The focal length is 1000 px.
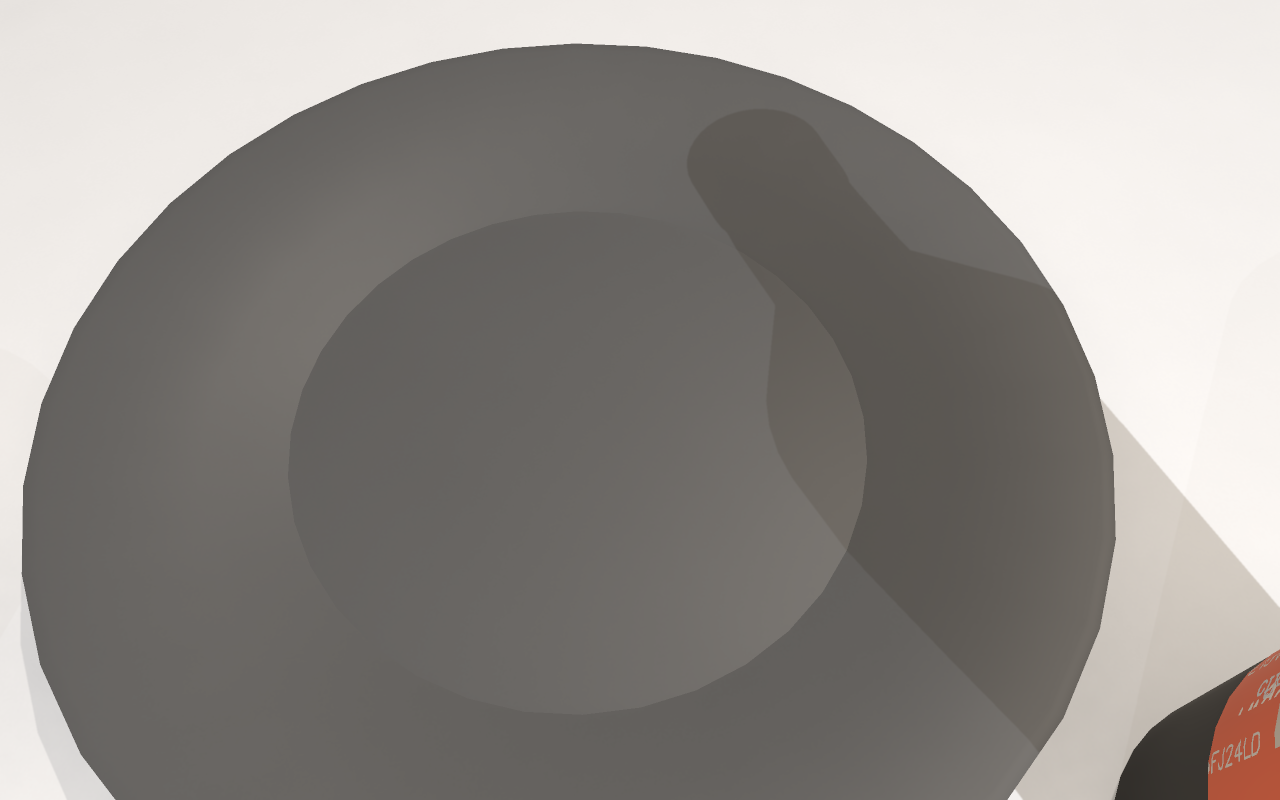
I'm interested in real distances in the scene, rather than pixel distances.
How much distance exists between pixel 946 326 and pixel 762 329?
4.7cm

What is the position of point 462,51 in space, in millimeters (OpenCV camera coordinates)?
(-58, -114, 328)

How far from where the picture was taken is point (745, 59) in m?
0.328

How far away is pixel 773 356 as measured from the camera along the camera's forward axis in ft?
0.855

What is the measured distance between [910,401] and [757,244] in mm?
63

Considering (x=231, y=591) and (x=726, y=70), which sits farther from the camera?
(x=726, y=70)

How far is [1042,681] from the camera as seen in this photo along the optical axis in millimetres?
201

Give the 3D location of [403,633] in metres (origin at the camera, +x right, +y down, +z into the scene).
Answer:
(-0.052, 0.051, 0.220)

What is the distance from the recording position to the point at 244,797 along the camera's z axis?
19.0 cm

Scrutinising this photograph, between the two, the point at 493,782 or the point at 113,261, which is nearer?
the point at 493,782

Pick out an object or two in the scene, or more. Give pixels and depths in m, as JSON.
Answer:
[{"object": "plate", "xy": [570, 457], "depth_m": 0.244}]

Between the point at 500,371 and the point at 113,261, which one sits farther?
the point at 113,261

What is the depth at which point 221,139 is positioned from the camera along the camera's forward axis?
305 millimetres

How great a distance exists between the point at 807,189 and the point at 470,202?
9.5cm

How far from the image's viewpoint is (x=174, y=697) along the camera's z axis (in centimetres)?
20.1

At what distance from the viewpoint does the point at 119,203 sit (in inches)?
11.46

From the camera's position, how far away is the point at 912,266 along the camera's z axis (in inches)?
10.47

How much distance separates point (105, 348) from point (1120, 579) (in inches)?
9.72
